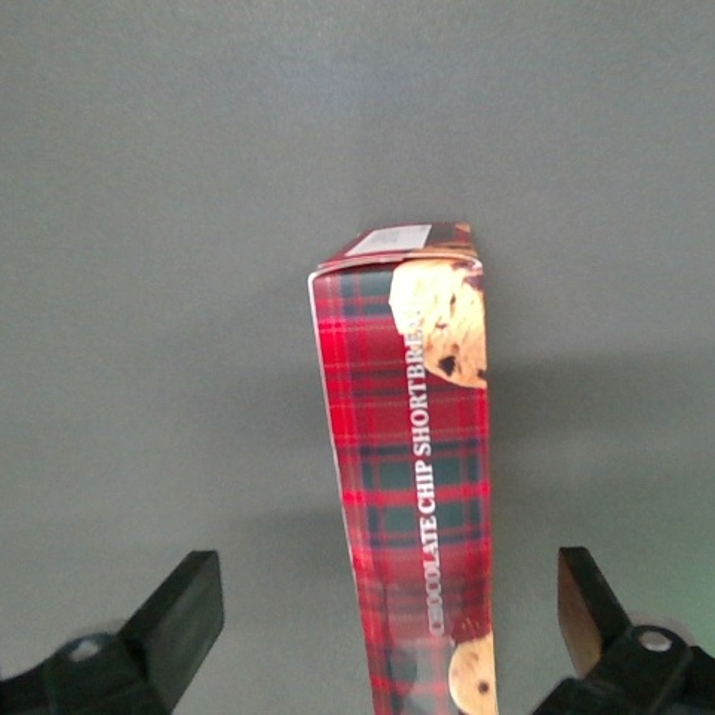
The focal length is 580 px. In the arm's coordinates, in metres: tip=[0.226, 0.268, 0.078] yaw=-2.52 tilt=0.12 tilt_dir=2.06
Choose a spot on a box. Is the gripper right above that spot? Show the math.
Box: at (416, 447)
Where the gripper would land: (384, 550)
Error right in the picture ~ 0.009 m
Error up in the picture ~ 0.032 m
Picture right, in the arm's axes = (cos(yaw), sin(yaw)) = (cos(-2.52), sin(-2.52)) = (-0.813, -0.582)
Picture up, in the arm's axes = (-sin(yaw), cos(yaw)) = (0.582, -0.813)
Move = error right * picture right + error up * picture up = 0.009 * (-0.813, -0.582) + 0.032 * (0.582, -0.813) = (0.011, -0.031) m
New position = tip + move = (0.226, 0.268) + (0.011, -0.031) = (0.237, 0.237) m
Distance to move = sqrt(0.011**2 + (-0.031)**2) = 0.033 m
Lined up (within 0.02 m)? 0.033 >= 0.02, so no
